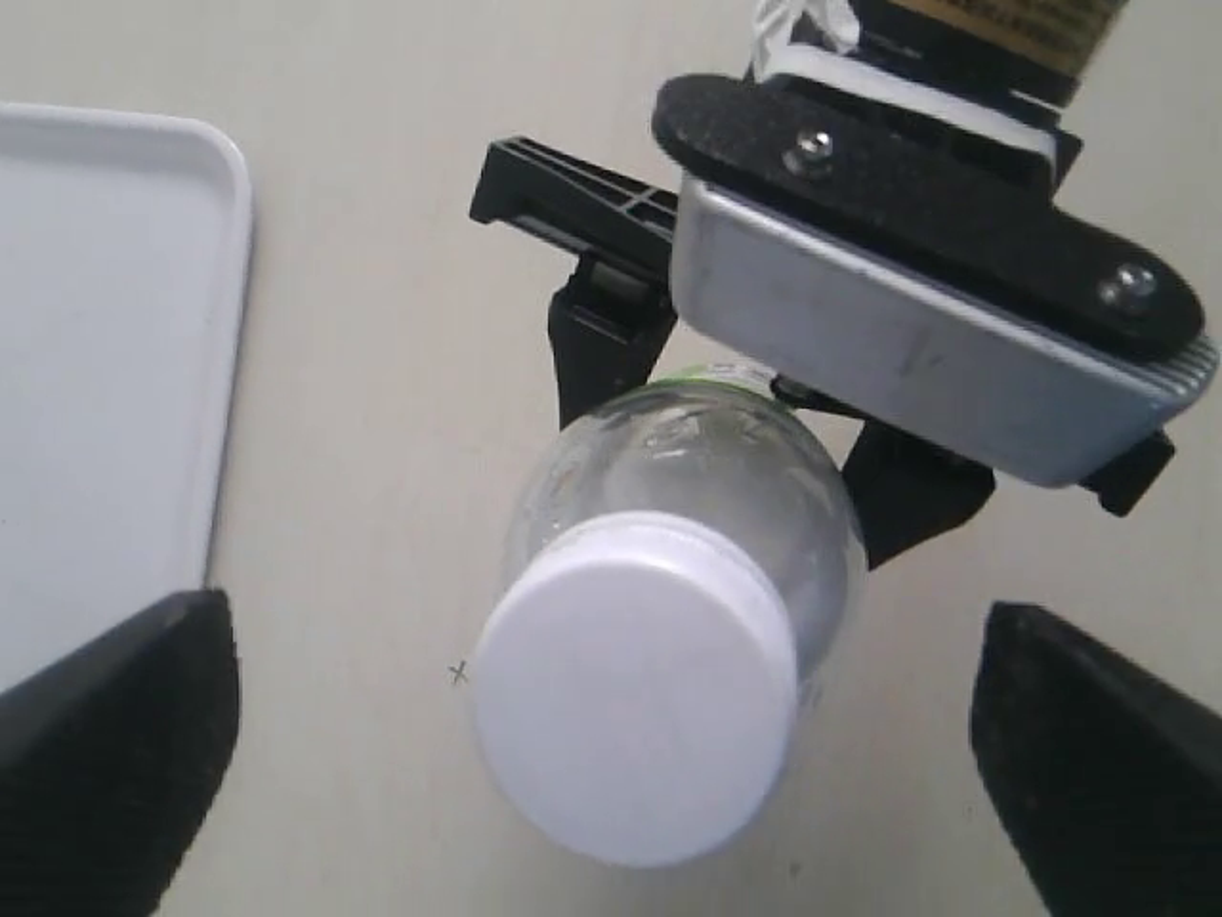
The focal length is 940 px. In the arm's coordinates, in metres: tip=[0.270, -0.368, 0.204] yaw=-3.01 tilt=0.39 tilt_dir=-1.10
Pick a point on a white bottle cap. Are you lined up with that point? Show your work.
White bottle cap: pixel (634, 694)
Where the gripper would land: (620, 667)
Gap right in the picture ≈ 0.003 m
Gap up in the picture ≈ 0.001 m
Picture right, in the arm's axes = (cos(yaw), sin(yaw)) = (cos(-3.01), sin(-3.01)) = (-0.991, -0.131)
Picture up, in the arm's axes = (-sin(yaw), cos(yaw)) = (0.131, -0.991)
Move = gap right * picture right + gap up * picture up = 0.003 * (-0.991, -0.131) + 0.001 * (0.131, -0.991) = (-0.003, -0.001) m
New position = tip + move = (0.270, -0.368) + (-0.003, -0.001) = (0.267, -0.369) m
Length of the move = sqrt((-0.003)^2 + (-0.001)^2) = 0.003 m
Lined up (within 0.02 m)? 0.003 < 0.02, so yes
